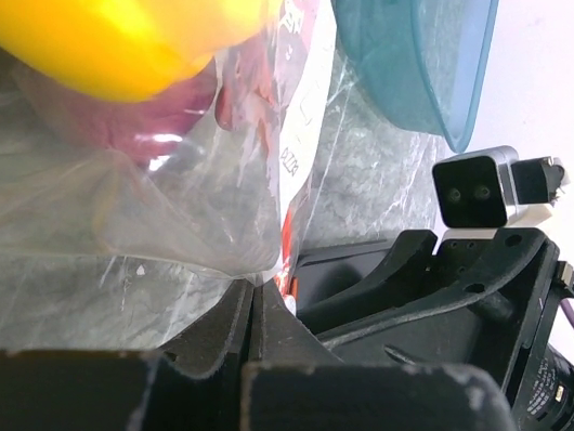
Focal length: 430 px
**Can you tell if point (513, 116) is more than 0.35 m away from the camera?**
Yes

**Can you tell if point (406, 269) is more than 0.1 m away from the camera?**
Yes

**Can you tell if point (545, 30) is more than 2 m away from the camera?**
No

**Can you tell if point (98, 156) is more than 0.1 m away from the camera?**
Yes

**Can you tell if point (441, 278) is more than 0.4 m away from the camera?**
No

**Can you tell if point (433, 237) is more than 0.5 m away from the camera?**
No

